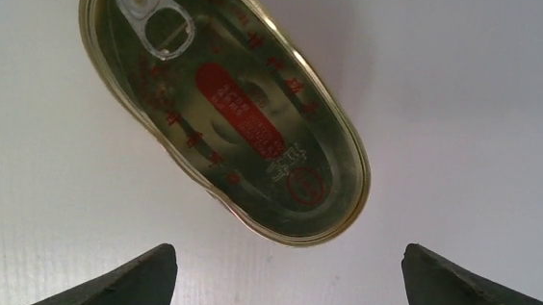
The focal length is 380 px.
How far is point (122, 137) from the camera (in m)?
0.195
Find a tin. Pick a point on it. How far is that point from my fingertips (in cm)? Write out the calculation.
Where the fingertips would meet: at (289, 251), depth ≈ 14.9 cm
Tin: at (187, 50), depth ≈ 15.4 cm
Ahead = object depth - fingertip depth = 15.4 - 14.9 = 0.5 cm
Right of the fingertips ≈ -4.2 cm
Down from the fingertips ≈ -8.2 cm
Straight-line distance = sqrt(ahead^2 + right^2 + down^2) = sqrt(0.5^2 + (-4.2)^2 + (-8.2)^2) = 9.2 cm
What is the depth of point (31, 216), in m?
0.198
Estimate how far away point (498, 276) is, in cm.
26.8
